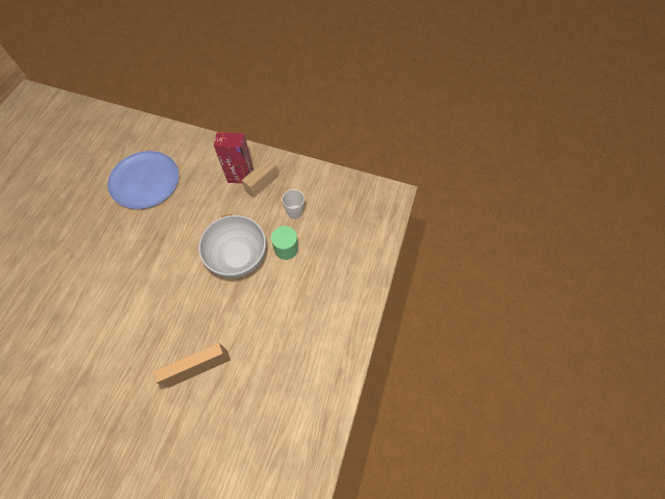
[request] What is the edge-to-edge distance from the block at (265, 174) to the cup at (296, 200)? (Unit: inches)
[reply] 3.1
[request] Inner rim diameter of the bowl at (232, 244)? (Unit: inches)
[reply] 5.4
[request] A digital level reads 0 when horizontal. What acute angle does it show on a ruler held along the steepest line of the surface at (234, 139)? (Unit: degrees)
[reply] 0
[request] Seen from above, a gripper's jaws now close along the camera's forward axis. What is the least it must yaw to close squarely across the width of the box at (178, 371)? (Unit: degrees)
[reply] 25
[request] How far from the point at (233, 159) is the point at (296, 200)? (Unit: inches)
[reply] 6.8
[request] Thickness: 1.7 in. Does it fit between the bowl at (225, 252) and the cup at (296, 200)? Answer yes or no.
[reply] yes
